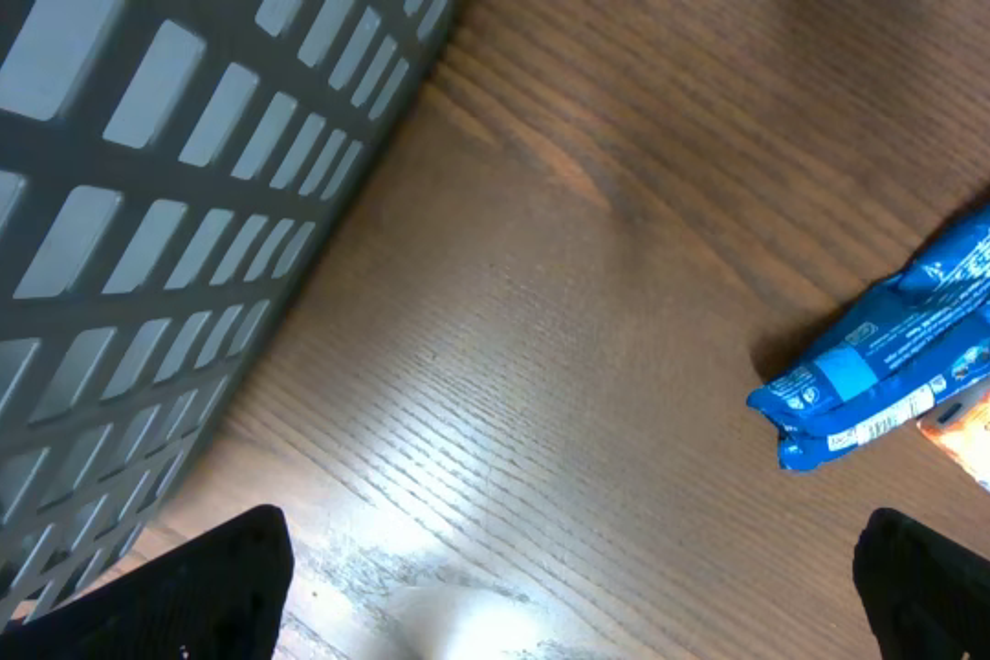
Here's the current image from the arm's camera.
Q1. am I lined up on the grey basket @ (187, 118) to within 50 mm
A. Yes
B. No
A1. B

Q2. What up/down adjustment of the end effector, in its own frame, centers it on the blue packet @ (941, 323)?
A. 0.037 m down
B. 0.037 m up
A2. A

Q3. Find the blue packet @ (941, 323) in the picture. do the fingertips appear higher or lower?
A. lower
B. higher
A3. A

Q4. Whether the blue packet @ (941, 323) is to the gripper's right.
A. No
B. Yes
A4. B

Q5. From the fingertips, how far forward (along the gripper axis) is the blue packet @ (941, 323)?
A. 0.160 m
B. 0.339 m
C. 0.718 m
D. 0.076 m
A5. A

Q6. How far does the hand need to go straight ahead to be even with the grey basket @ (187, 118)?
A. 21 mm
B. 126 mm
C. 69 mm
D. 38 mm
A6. C

